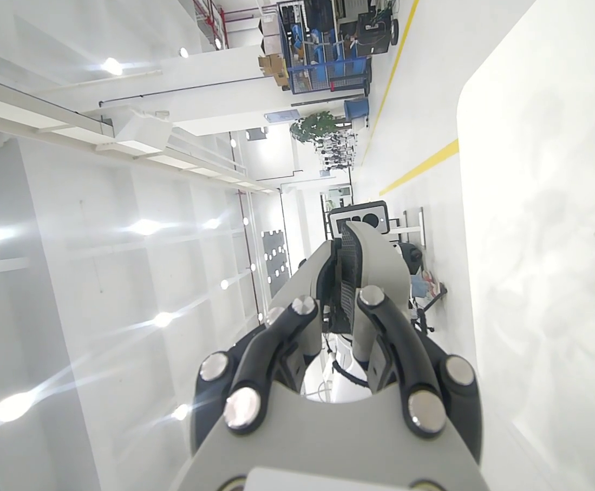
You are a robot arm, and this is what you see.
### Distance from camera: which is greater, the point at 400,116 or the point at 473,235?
the point at 400,116

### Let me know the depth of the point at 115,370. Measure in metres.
4.24 meters

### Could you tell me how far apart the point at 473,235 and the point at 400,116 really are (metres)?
3.19 meters

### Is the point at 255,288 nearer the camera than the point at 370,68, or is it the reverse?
the point at 370,68

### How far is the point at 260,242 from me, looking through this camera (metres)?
7.99 meters

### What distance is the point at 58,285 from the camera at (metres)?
3.96 meters

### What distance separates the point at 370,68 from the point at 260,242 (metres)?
5.52 meters

